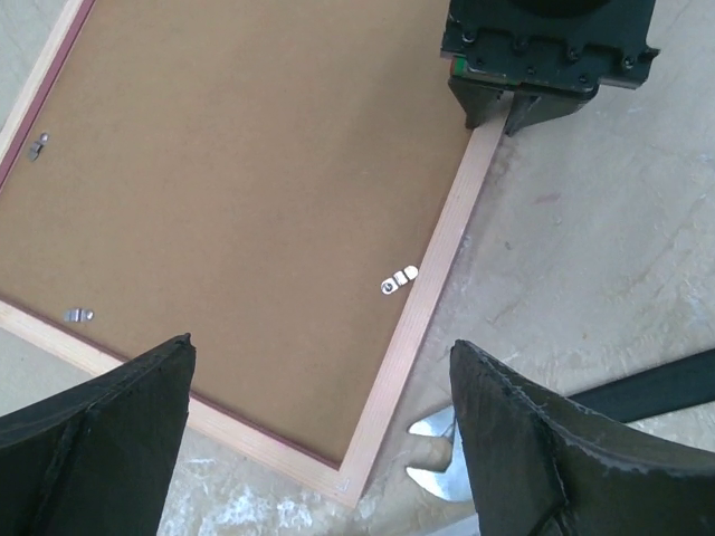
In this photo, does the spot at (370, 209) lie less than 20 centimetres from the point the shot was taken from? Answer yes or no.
no
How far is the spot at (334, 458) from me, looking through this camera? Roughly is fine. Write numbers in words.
twenty-seven centimetres
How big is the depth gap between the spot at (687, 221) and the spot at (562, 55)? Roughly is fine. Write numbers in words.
eight centimetres
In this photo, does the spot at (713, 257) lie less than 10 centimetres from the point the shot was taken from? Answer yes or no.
no
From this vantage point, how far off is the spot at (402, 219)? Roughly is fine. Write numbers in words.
twenty-nine centimetres
